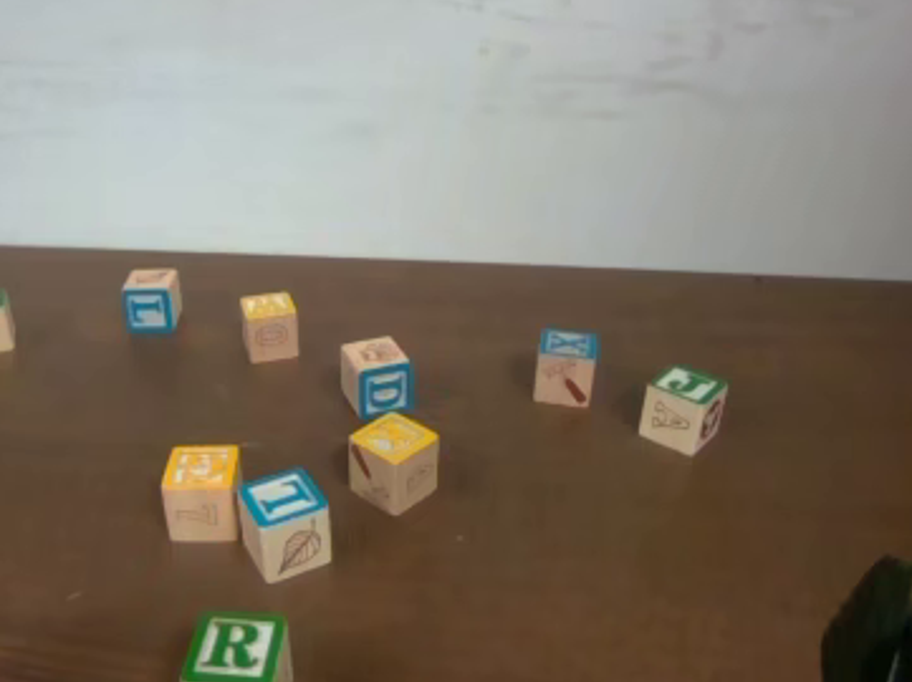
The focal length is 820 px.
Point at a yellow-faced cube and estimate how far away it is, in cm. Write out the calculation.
Pixel: (203, 466)
Edges: (200, 448), (200, 541)
Apparent size = 541 - 448 = 93 px
Physical size: about 4.1 cm
Distance = focal length * physical size / apparent size = 820 * 4.1 / 93 = 36.2 cm
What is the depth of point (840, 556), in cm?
34.5
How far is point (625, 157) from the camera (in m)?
0.571
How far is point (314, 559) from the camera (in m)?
0.343
